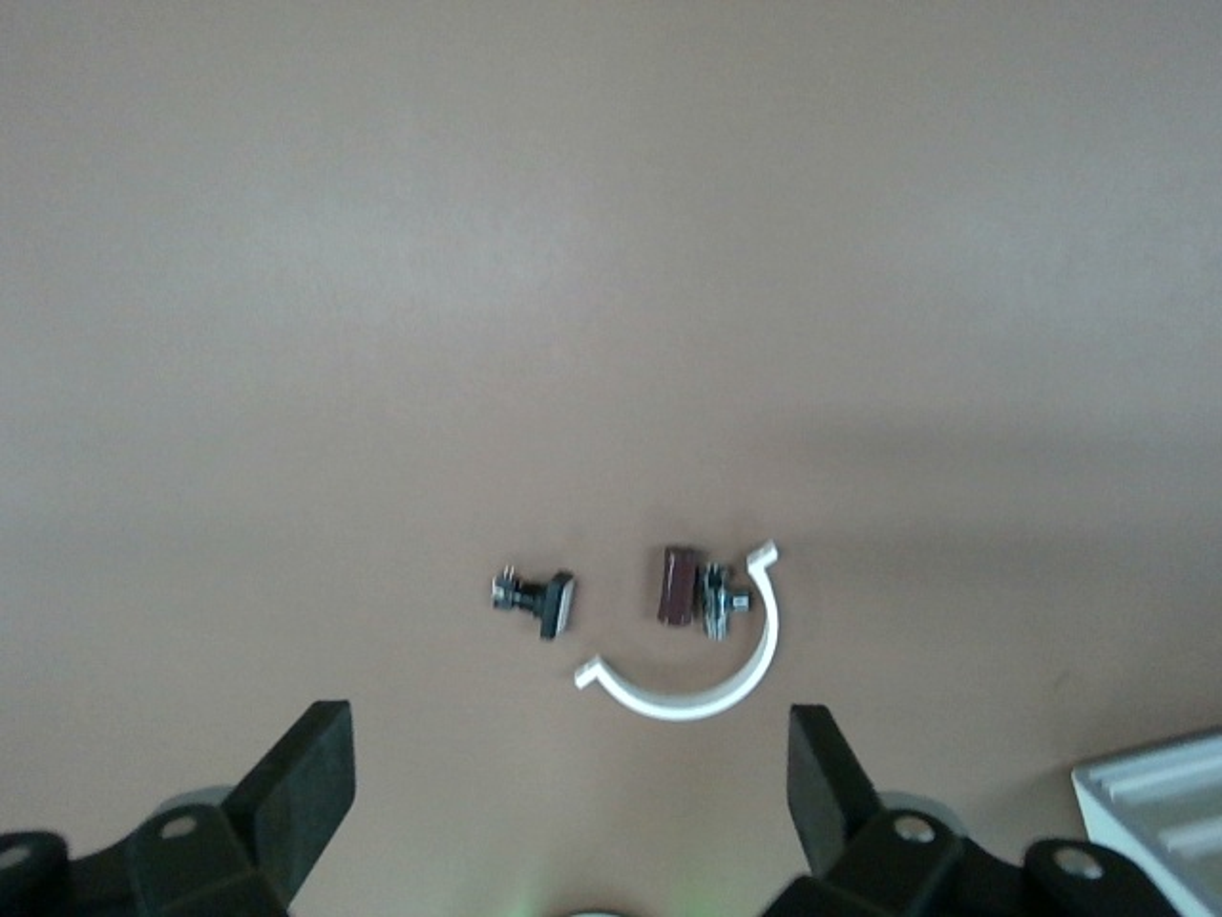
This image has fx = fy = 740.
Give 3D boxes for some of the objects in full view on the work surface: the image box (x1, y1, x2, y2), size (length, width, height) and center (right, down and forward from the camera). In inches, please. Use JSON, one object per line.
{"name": "black metal knob", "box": [491, 565, 575, 640], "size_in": [2.5, 1.9, 1.1], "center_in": [-2.5, 4.6, 23.9]}

